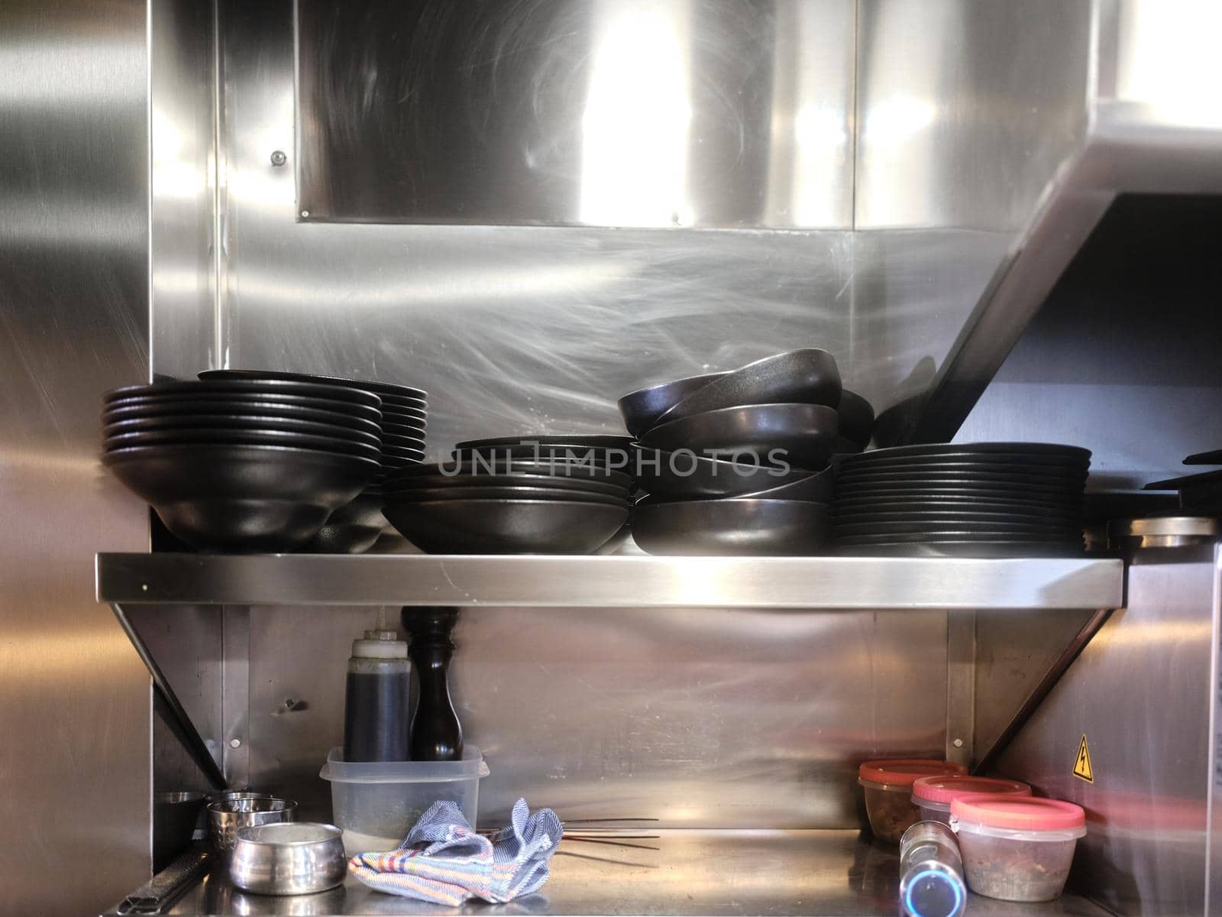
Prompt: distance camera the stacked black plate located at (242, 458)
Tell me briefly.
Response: 1.50 m from the camera.

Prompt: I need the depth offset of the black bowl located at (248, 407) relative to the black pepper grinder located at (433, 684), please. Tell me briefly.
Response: Looks like -0.29 m.

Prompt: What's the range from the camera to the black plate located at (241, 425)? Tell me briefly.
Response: Maybe 1.50 m.

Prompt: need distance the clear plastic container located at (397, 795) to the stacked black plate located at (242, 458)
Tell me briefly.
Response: Looks like 0.42 m.

